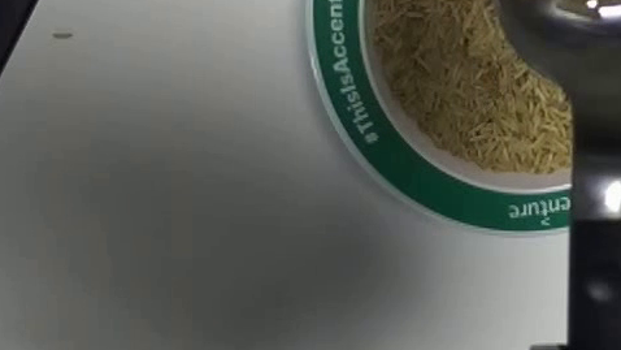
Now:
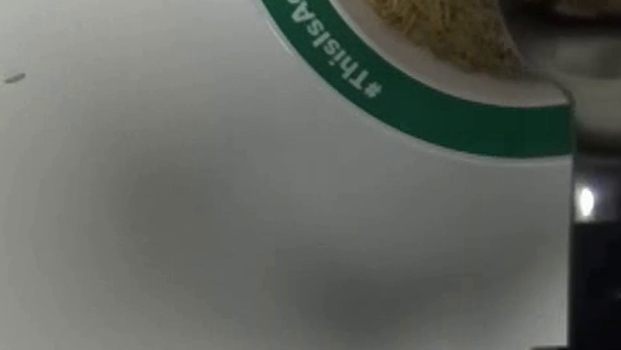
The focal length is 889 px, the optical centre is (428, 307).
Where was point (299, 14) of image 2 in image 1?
[339, 66]
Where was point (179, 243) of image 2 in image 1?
[144, 212]
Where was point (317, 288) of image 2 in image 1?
[245, 283]
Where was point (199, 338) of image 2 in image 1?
[126, 298]
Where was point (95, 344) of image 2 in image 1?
[29, 276]
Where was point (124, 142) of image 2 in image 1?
[132, 115]
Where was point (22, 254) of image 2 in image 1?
out of view
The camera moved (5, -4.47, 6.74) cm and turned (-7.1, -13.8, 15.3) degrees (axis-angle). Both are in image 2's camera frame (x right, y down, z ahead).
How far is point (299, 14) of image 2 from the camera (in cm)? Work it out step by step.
Match in image 1: (339, 66)
Lens distortion: small
Without the rotation = (339, 66) rotated by (7.1, 13.8, -15.3) degrees = (474, -50)
Disparity in x = 474 - 299 = 175 px
Pixels from centre = 474 - 428 = 46 px
Depth = (focal length * move right - pixels from centre * move ahead) / disparity = (889 * 5 - 46 * 6.74) / 175 = (4445 - 310.04) / 175 = 4134.96 / 175 = 23.6 cm
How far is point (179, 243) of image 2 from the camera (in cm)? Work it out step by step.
Match in image 1: (144, 212)
Lens distortion: small
Without the rotation = (144, 212) rotated by (7.1, 13.8, -15.3) degrees = (334, 155)
Disparity in x = 334 - 179 = 155 px
Pixels from centre = 334 - 428 = -94 px
Depth = (focal length * move right - pixels from centre * move ahead) / disparity = (889 * 5 - (-94) * 6.74) / 155 = (4445 - (-633.56)) / 155 = 5078.56 / 155 = 32.8 cm
